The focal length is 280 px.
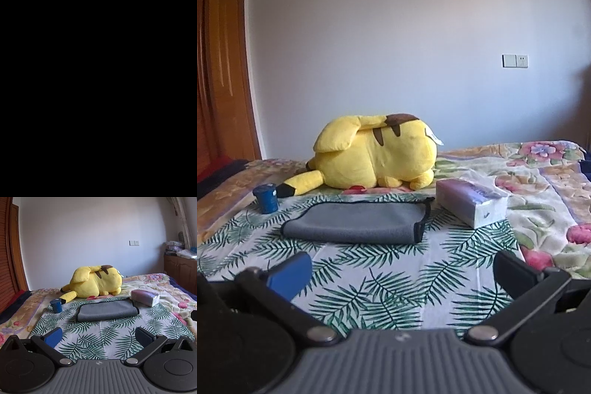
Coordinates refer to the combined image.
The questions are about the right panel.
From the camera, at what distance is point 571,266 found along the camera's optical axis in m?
0.40

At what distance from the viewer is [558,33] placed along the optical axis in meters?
1.35

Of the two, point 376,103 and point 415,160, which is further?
point 376,103

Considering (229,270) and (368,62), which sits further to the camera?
(368,62)

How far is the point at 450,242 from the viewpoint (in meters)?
0.50

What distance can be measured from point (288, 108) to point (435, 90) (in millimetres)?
1104

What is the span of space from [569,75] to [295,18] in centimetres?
200.0

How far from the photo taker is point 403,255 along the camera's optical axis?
1.556 feet

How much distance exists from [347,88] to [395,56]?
0.40 metres

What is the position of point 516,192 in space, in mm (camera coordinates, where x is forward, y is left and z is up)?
(709, -340, 10)

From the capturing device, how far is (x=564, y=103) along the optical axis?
1.53 metres

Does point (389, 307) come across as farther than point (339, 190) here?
No

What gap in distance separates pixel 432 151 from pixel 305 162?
633 millimetres

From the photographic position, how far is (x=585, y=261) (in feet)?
1.31

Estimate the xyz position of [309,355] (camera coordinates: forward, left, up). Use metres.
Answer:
(0.049, 0.018, -0.034)

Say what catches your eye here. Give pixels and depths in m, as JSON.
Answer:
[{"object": "flowered bedspread", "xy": [588, 235], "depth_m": 0.472}]

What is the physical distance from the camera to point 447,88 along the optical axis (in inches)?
65.76

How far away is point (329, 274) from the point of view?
1.445ft
